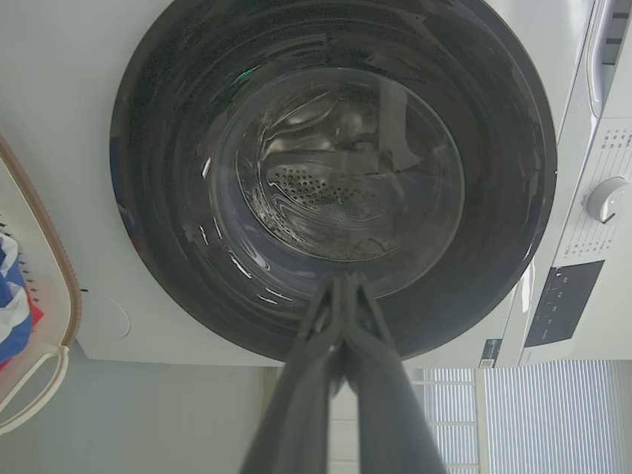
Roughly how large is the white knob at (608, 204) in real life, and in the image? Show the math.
Physical span ~ 5.6 cm
Edges: (599, 221), (624, 179)
Apparent span = sqrt((624 - 599)**2 + (221 - 179)**2) = 49 px
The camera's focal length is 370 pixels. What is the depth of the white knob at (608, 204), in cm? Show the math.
Distance from the camera = focal length * physical span / apparent span = 370 * 5.6 / 49 = 42.3 cm
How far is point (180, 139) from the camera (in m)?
0.388
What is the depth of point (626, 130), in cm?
40.7
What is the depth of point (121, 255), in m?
0.499
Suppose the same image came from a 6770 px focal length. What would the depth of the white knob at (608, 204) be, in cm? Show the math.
Distance from the camera = focal length * physical span / apparent span = 6770 * 5.6 / 49 = 773.7 cm
